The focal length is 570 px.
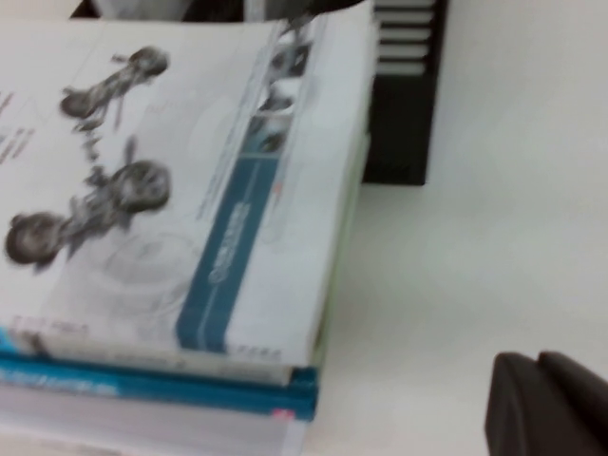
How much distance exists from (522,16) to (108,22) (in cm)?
34.9

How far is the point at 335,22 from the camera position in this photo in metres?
0.308

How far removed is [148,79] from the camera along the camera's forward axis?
31.3cm

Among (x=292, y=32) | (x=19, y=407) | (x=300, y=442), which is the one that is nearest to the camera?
(x=300, y=442)

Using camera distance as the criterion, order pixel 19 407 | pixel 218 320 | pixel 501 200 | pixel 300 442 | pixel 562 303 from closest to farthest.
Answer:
1. pixel 218 320
2. pixel 300 442
3. pixel 19 407
4. pixel 562 303
5. pixel 501 200

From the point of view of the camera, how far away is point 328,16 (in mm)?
312

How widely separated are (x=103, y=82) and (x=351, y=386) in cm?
21.8

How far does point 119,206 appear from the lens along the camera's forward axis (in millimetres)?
261

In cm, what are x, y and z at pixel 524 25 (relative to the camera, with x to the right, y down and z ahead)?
(19.0, -18.4, 49.6)

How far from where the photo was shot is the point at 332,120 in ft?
0.898

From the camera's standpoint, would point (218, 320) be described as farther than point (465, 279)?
No

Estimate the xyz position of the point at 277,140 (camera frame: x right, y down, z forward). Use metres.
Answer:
(-0.011, -0.048, 0.273)

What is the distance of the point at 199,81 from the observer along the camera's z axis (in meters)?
0.307

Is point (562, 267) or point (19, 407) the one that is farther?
point (562, 267)

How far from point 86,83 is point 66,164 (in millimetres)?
61

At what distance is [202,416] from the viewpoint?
267mm

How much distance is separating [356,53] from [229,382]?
0.565 feet

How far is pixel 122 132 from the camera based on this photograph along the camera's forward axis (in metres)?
0.290

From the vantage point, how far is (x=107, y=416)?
271mm

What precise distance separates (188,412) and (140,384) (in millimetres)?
29

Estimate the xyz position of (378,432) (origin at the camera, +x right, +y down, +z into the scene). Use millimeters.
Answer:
(41, 103, 312)

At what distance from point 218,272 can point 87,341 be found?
6.3 cm

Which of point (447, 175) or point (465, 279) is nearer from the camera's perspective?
point (465, 279)
